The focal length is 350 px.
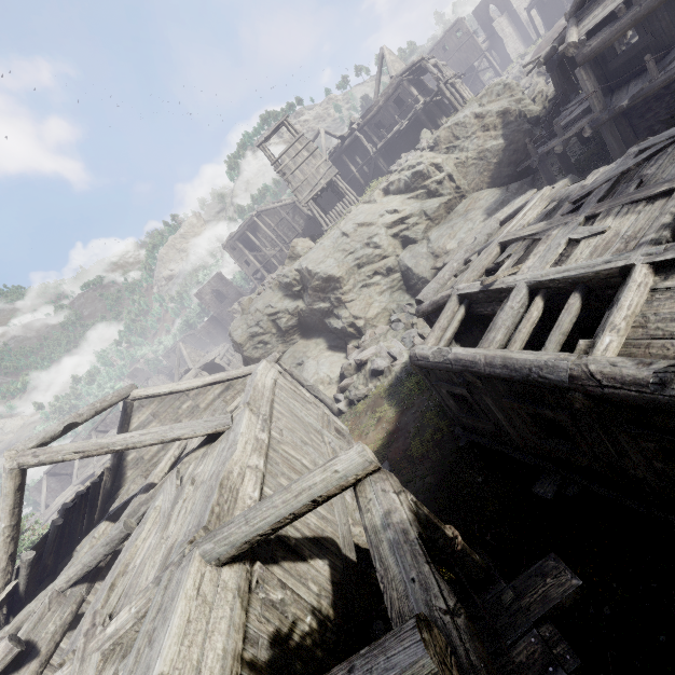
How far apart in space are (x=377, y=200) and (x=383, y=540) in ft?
71.0

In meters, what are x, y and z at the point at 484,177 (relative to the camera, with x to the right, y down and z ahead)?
(9.16, -9.99, 21.37)

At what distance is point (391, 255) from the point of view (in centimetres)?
1992

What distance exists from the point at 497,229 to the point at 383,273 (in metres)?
8.05

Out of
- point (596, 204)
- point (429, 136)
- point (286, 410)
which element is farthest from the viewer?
point (429, 136)

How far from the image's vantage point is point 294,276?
2168 cm

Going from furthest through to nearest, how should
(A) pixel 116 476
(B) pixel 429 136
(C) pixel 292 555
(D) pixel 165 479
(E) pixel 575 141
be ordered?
(B) pixel 429 136
(E) pixel 575 141
(A) pixel 116 476
(D) pixel 165 479
(C) pixel 292 555

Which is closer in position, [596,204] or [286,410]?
[596,204]

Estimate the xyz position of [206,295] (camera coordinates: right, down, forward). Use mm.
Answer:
(-22771, -7281, 59988)

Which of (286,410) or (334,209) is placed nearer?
(286,410)

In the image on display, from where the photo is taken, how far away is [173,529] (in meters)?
5.83

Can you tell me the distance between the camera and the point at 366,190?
32.3 meters

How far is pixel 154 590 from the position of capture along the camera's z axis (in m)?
4.28

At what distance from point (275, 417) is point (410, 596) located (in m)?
7.38

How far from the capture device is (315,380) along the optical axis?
61.7 feet

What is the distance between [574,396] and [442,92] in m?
28.9

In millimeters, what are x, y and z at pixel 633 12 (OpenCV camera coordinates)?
(9382, -10317, 10833)

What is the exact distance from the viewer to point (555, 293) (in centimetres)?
680

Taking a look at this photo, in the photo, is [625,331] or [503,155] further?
[503,155]

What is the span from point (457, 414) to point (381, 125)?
130 feet

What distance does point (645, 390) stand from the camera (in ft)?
12.9

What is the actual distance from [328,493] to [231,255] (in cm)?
4902

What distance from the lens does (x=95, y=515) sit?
44.2 feet
